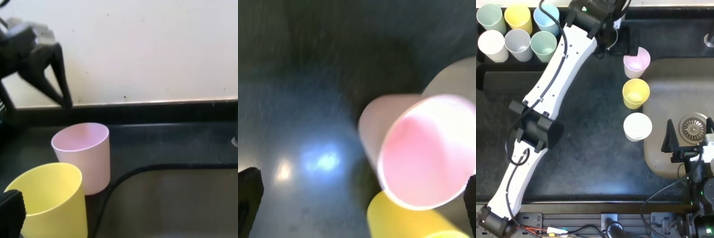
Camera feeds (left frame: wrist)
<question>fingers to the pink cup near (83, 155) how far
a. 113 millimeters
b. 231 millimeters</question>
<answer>b</answer>
